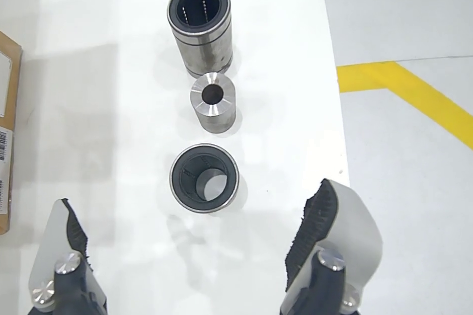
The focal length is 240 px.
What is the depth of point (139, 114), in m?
0.260
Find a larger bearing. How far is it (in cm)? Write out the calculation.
Position in the image: (199, 13)
Edges: (171, 29), (230, 27)
Size in the image = sqrt((230 - 171)^2 + (29 - 27)^2) = 59 px
Physical size: about 4.7 cm
Distance from the camera = focal length * physical size / size in the image = 240 * 4.7 / 59 = 19.1 cm
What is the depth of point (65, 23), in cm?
28.6
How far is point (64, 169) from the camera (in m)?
0.270
